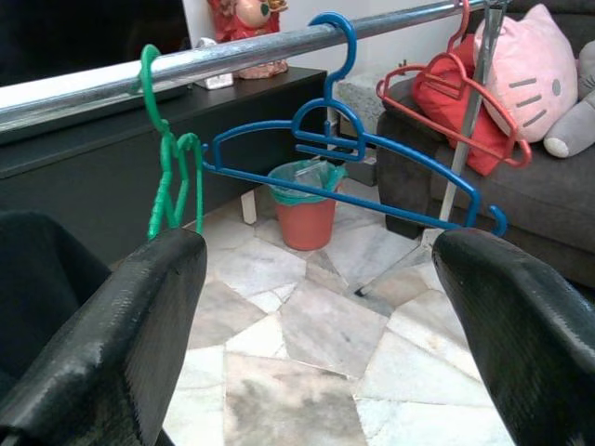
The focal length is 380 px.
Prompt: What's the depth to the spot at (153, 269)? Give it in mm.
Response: 70 mm

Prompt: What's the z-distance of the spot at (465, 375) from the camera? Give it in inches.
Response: 37.4 in

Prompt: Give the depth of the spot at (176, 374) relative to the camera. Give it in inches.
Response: 3.3 in

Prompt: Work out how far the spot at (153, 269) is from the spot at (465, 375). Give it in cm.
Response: 105.7 cm

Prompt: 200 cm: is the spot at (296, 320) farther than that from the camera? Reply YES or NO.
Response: NO

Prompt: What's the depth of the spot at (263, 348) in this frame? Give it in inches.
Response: 40.4 in

